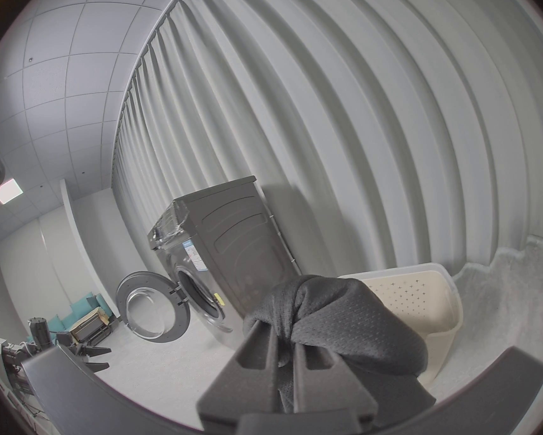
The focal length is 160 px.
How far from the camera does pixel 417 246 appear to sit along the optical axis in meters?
0.568

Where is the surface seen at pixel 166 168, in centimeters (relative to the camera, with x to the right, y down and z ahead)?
(-98.8, -45.4, 136.2)

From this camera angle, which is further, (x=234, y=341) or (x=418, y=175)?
(x=234, y=341)

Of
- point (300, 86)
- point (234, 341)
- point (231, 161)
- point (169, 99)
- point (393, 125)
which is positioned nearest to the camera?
point (393, 125)

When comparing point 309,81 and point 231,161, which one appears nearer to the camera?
point 309,81

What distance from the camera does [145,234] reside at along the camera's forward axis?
8.280 ft

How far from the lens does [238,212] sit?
0.642 metres

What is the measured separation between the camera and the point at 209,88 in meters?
0.904

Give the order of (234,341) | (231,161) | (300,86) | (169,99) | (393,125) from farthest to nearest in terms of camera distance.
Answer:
(169,99) → (231,161) → (234,341) → (300,86) → (393,125)

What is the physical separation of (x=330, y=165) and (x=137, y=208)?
2940mm

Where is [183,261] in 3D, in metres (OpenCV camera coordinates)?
(-0.335, 0.166, 0.576)

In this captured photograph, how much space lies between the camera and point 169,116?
44.19 inches

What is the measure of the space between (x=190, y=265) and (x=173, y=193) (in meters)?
1.137

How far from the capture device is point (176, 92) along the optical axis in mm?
993

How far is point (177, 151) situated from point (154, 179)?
0.646 meters

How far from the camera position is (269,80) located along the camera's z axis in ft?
2.264

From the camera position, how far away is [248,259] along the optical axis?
0.610 m

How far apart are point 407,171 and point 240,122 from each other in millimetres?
853

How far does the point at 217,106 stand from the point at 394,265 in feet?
4.629

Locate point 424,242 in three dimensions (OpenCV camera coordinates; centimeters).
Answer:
(70.6, 11.4, 57.1)

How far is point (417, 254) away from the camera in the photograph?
574mm

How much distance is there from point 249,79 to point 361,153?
66.0 cm

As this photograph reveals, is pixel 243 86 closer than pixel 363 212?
No
